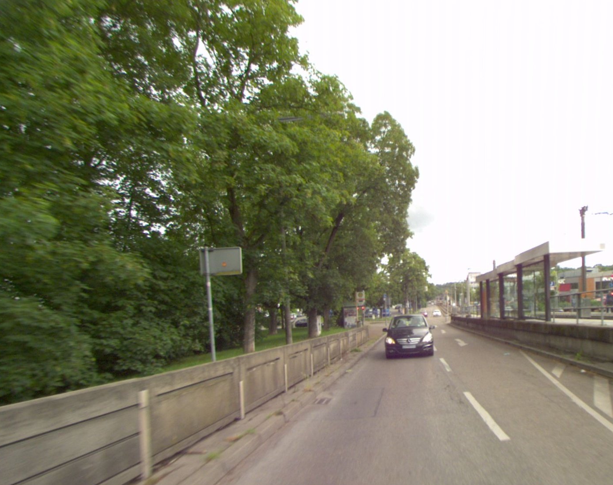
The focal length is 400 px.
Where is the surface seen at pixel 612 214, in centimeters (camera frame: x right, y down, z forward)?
(1752, -195, 2016)

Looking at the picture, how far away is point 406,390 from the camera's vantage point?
8.47 m

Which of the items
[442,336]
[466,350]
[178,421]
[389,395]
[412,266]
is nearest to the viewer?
[178,421]

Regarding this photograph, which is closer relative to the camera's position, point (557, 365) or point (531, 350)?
point (557, 365)

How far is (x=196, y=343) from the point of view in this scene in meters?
13.3

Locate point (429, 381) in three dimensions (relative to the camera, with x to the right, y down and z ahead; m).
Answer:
(3.09, 3.44, 9.31)

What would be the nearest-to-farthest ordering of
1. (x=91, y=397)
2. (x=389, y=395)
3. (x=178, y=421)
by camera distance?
1. (x=178, y=421)
2. (x=389, y=395)
3. (x=91, y=397)

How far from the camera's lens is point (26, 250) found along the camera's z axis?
17.7 ft

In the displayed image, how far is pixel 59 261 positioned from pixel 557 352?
1203cm

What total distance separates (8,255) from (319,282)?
661 inches

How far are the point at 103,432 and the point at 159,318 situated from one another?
31.3 feet

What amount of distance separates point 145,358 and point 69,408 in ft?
8.75

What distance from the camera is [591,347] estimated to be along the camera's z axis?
8.42 metres

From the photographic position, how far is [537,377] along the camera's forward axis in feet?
27.0

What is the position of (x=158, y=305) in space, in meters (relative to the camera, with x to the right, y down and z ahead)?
(-4.25, 2.03, 13.65)

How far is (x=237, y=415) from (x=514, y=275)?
17535 millimetres

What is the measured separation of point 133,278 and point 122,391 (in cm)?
315

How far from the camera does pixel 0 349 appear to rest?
6985mm

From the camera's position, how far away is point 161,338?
11.5 m

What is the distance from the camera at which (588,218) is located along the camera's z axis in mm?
20536

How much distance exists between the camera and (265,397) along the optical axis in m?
6.90

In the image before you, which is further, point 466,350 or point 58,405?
point 466,350

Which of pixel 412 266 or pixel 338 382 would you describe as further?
pixel 412 266
